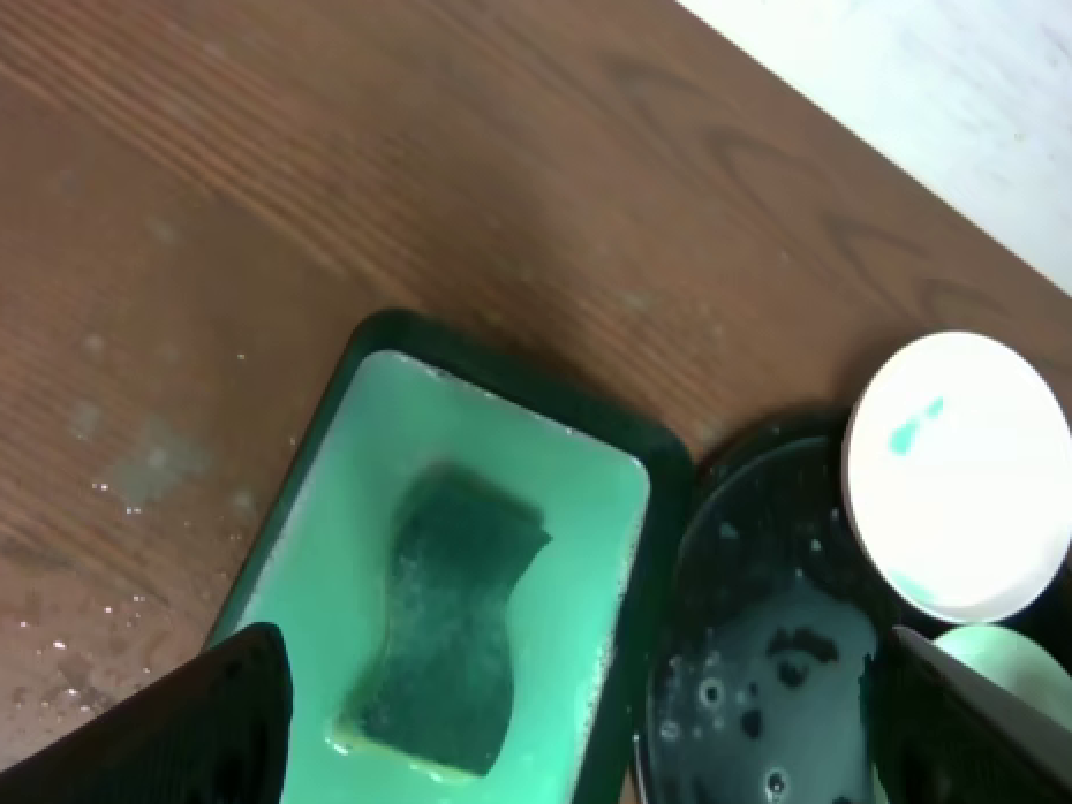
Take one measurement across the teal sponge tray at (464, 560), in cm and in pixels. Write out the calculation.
Real span: about 20.1 cm
Edges: (266, 526), (642, 697)
Span in pixels = sqrt((642 - 266)^2 + (697 - 526)^2) = 413 px
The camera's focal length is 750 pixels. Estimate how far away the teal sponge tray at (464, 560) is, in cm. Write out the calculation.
Depth = focal length * real span / span in pixels = 750 * 20.1 / 413 = 36.5 cm
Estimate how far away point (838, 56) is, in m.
0.553
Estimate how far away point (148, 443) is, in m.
0.333
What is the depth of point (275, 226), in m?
0.388
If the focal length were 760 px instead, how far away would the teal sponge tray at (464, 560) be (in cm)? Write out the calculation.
Depth = focal length * real span / span in pixels = 760 * 20.1 / 413 = 37.0 cm
